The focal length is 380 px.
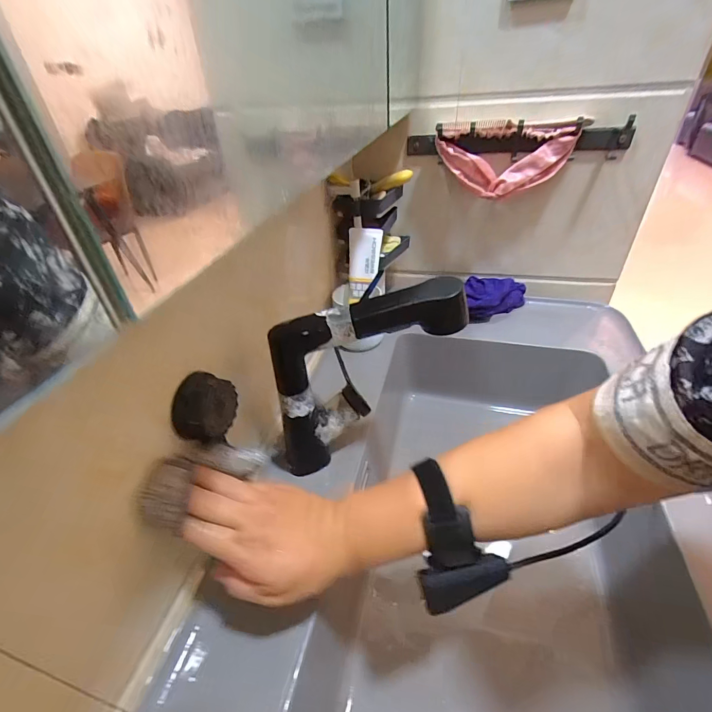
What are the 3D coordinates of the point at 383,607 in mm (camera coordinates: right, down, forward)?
(32, 300, 450)

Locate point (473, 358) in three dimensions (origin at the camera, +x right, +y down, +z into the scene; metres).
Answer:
(0.208, 0.005, 0.671)

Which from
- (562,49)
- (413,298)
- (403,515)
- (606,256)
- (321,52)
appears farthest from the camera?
(606,256)

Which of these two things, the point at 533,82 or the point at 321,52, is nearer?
the point at 533,82

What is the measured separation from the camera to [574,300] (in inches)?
28.50

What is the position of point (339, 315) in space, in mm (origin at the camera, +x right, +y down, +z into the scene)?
(-15, -38, 354)

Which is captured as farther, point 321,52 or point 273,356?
point 321,52

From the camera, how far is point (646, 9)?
1.748ft

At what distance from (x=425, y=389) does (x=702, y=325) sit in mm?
509

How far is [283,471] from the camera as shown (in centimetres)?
46.1

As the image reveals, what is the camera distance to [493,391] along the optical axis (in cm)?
68.9

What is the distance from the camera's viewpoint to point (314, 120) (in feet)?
2.087

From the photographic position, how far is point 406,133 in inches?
25.57

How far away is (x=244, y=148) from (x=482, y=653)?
944 millimetres

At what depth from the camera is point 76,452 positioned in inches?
8.90

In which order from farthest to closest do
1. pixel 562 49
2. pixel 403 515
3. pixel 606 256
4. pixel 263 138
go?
pixel 263 138 → pixel 606 256 → pixel 562 49 → pixel 403 515

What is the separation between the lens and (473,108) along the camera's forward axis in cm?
57.9

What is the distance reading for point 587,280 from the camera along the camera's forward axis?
2.364 ft

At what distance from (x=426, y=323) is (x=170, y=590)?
12.48 inches

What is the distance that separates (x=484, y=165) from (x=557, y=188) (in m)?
0.125

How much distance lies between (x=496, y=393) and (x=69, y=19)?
3.779 feet

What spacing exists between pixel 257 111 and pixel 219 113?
102 millimetres

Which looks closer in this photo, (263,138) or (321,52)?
(321,52)
